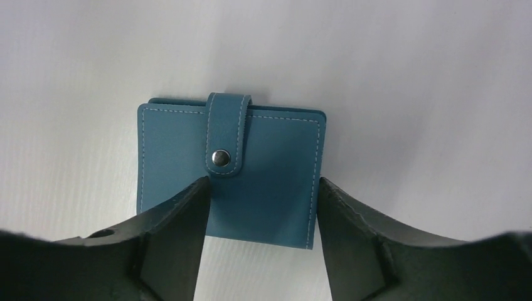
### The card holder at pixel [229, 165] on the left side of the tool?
Yes.

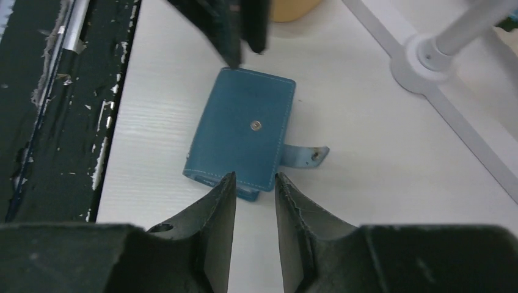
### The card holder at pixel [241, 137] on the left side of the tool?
Yes.

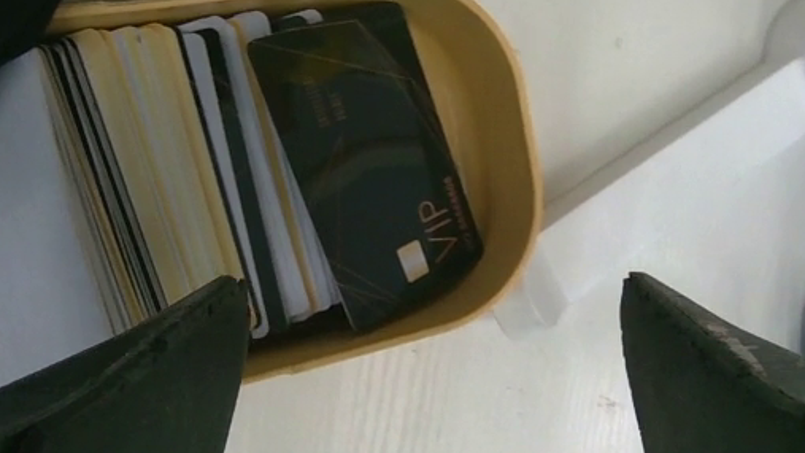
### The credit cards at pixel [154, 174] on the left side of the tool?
Yes.

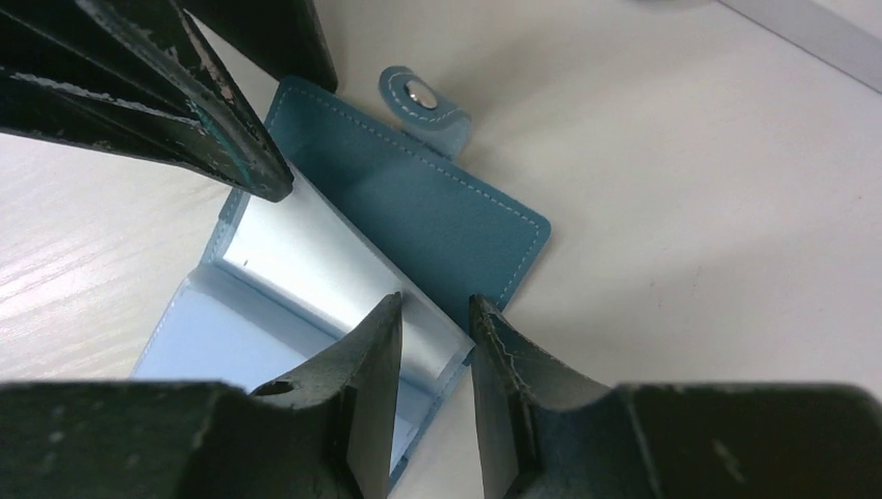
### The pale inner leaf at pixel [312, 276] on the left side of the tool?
Yes.

